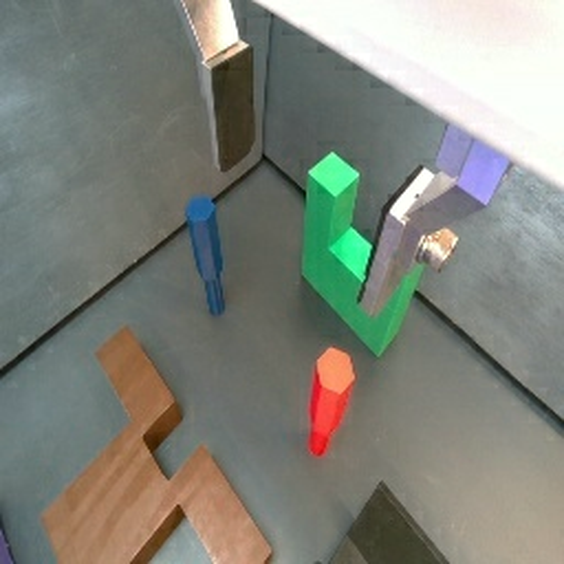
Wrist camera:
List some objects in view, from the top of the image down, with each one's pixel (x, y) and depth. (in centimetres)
green block: [335, 256], 30.0 cm
red hexagonal peg: [333, 375], 19.9 cm
brown wooden block: [120, 510], 23.0 cm
dark gray block: [382, 532], 23.0 cm

